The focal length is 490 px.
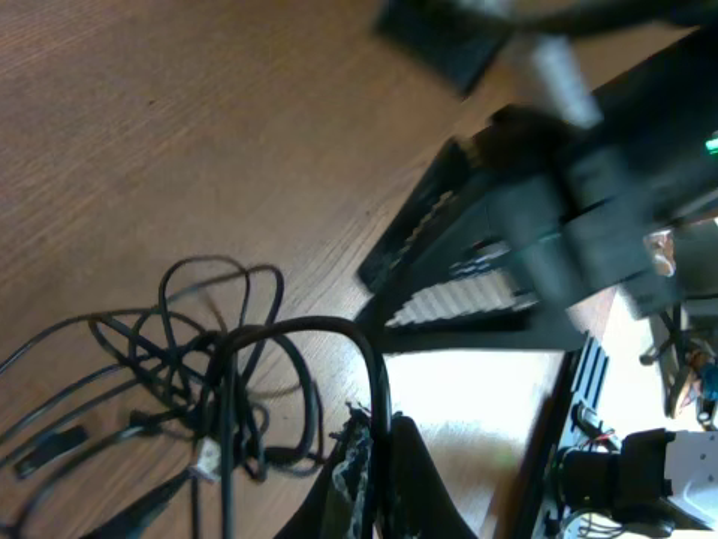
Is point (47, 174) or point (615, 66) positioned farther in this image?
point (615, 66)

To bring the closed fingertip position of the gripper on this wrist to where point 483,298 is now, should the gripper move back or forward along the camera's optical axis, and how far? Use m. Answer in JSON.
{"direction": "forward", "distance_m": 0.073}

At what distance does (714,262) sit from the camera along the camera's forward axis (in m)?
2.352

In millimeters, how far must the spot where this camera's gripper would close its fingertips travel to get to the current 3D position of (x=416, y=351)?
86

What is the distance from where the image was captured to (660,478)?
16.13 inches

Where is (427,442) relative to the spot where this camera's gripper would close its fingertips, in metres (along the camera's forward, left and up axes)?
(0.370, -0.061, -0.133)

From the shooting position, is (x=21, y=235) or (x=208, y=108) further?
(x=208, y=108)

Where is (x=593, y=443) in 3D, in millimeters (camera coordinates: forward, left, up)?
(562, -281, -209)

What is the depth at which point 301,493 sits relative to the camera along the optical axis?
385 millimetres

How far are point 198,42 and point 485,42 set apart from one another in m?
0.353

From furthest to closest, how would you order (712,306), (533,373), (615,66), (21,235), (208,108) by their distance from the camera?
(712,306) > (615,66) > (533,373) > (208,108) > (21,235)

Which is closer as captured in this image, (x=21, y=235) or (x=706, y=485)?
(x=21, y=235)

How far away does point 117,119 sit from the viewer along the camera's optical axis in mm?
377

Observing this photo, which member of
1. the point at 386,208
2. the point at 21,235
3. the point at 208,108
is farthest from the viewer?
the point at 386,208

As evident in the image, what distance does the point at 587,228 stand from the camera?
145 millimetres

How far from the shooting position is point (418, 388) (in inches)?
18.67

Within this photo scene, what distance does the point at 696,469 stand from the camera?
1.262 feet

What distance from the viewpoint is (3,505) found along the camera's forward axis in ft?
0.945

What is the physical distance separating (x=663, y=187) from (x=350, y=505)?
0.151 meters

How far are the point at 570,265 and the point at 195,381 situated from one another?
0.293m

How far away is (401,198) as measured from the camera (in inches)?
20.59

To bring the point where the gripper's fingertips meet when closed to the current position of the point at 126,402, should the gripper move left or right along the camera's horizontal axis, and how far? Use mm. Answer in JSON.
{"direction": "left", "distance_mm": 160}

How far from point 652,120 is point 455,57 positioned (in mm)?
68

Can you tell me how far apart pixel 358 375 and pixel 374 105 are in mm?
292

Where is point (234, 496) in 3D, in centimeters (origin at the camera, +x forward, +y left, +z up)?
(35.7, 9.0, -16.4)

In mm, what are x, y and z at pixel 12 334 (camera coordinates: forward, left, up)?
(309, 212, -40)

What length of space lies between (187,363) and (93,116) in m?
0.194
